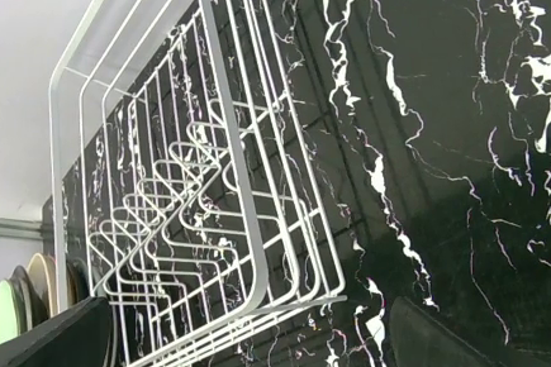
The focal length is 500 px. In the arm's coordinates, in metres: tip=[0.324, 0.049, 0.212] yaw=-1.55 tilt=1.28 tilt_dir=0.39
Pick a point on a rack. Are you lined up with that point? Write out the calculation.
Rack: at (212, 248)
Going straight down, the gripper lands at: (529, 332)
Gap right in the picture ≈ -0.288 m
Gap up in the picture ≈ 0.098 m
Picture right, in the arm's axes = (cos(yaw), sin(yaw)) = (cos(-1.55), sin(-1.55)) = (0.021, -1.000)
Picture up, in the arm's axes = (-sin(yaw), cos(yaw)) = (1.000, 0.021)
Move = gap right × picture right + gap up × picture up = -0.288 × (0.021, -1.000) + 0.098 × (1.000, 0.021) = (0.092, 0.290) m
Target = tip + move = (0.324, 0.049) + (0.092, 0.290) = (0.416, 0.339) m
Distance to move = √(0.092² + 0.290²) = 0.304 m
Lined up (within 0.02 m)? 0.304 ≥ 0.02, so no
